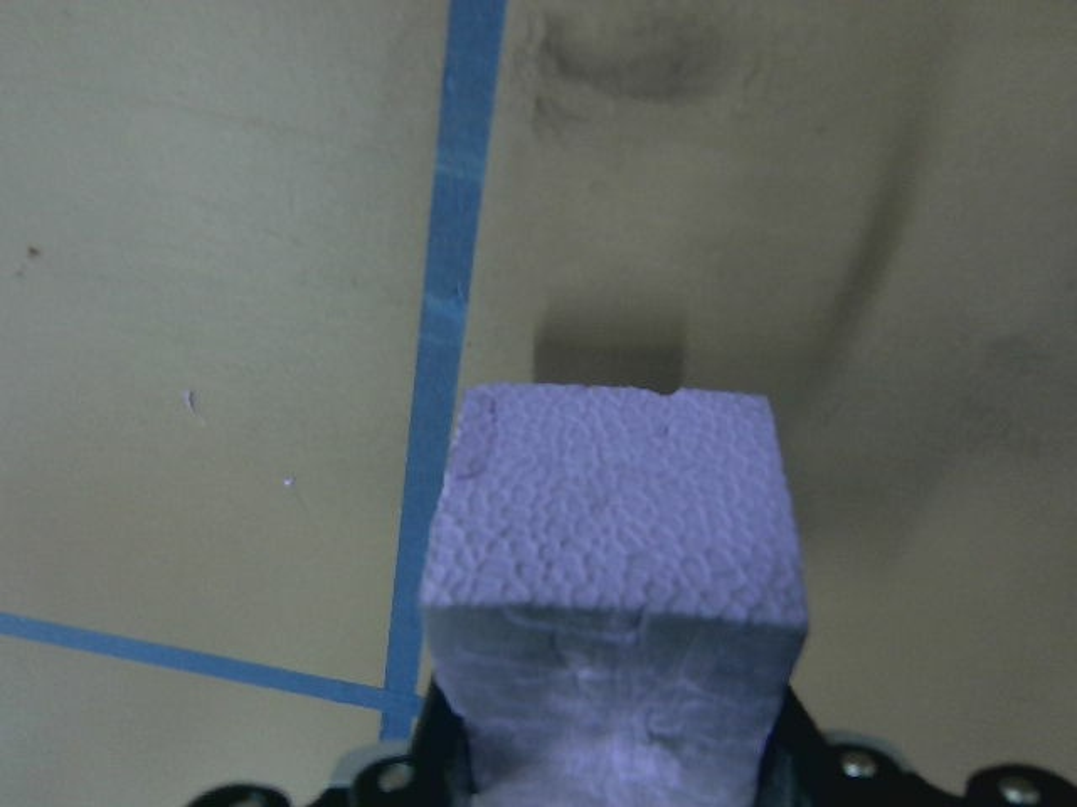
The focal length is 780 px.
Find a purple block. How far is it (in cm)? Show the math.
Location: (615, 609)
Edges: (423, 596), (803, 596)
Size in the image = 803 − 423 = 380 px
Real size ≈ 5.7 cm
Distance = focal length × real size ÷ size in the image = 780 × 5.7 ÷ 380 = 11.7 cm
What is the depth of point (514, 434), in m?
0.14
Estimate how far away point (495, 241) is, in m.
0.16
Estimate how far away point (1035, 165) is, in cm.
14.2
